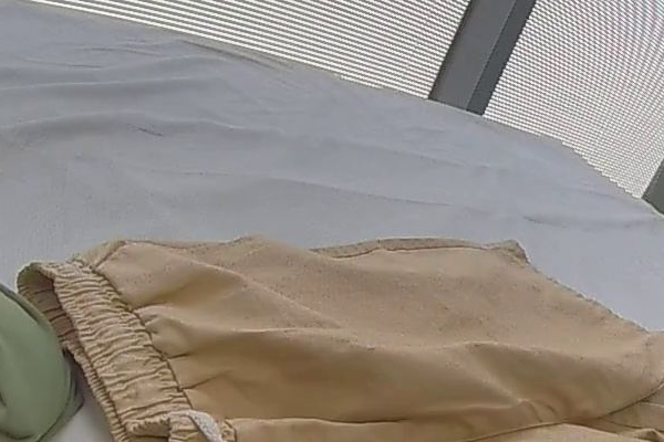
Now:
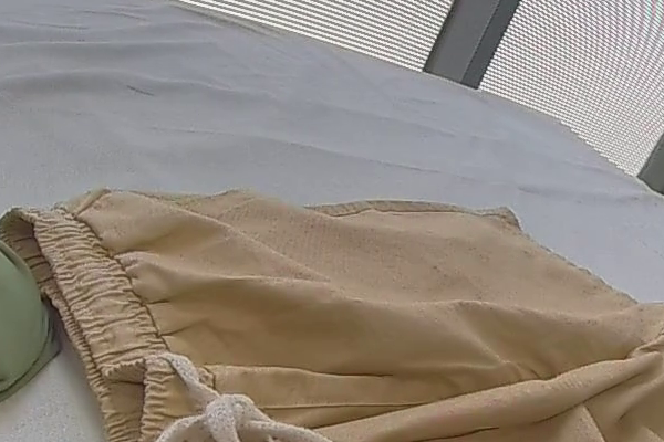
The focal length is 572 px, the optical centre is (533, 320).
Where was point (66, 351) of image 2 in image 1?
[90, 405]
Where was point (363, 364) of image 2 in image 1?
[379, 410]
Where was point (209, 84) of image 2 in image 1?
[219, 122]
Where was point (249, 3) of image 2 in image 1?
[256, 35]
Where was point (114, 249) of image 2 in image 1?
[133, 303]
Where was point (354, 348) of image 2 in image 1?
[369, 398]
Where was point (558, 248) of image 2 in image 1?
[566, 279]
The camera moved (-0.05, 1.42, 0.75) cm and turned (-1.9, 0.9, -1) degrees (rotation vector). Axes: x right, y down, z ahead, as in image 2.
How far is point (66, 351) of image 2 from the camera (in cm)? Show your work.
Match in image 1: (90, 405)
Lens distortion: too large to triangulate
Estimated depth ≈ 20.8 cm
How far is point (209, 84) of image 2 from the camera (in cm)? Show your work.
Match in image 1: (219, 122)
Lens distortion: too large to triangulate
Estimated depth ≈ 55.0 cm
